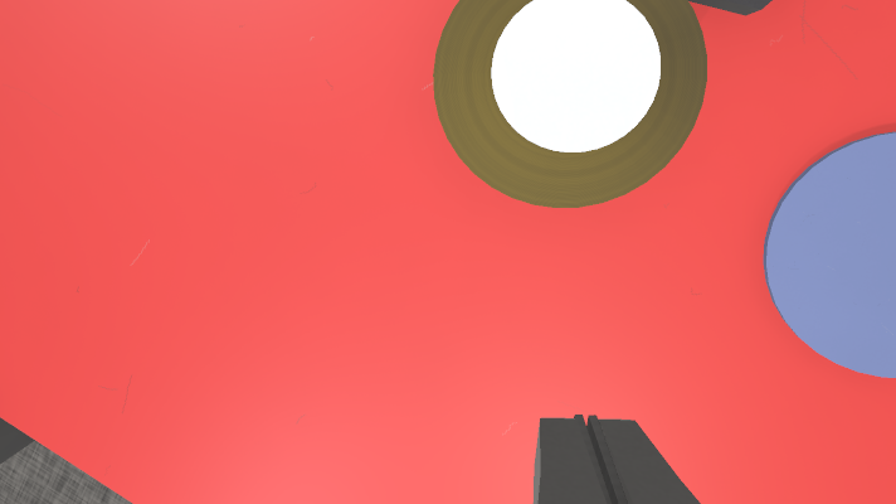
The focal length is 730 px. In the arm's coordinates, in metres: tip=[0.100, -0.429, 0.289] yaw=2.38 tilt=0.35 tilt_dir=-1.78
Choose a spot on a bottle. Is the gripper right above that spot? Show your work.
Bottle: at (570, 73)
Spot straight below the gripper: (553, 221)
Offset right in the image ≈ -0.003 m
Offset up in the image ≈ 0.055 m
Image right, in the arm's axes = (cos(yaw), sin(yaw)) = (cos(2.38), sin(2.38)) = (-0.724, 0.690)
Image up, in the arm's axes = (-sin(yaw), cos(yaw)) = (-0.690, -0.724)
Move = offset right × image right + offset up × image up = -0.003 × (-0.724, 0.690) + 0.055 × (-0.690, -0.724) = (-0.036, -0.042) m
New position = tip + move = (0.100, -0.429) + (-0.036, -0.042) = (0.064, -0.471) m
Distance to move = √((-0.036)² + (-0.042)²) = 0.055 m
Lined up (within 0.02 m)? 0.055 ≥ 0.02, so no
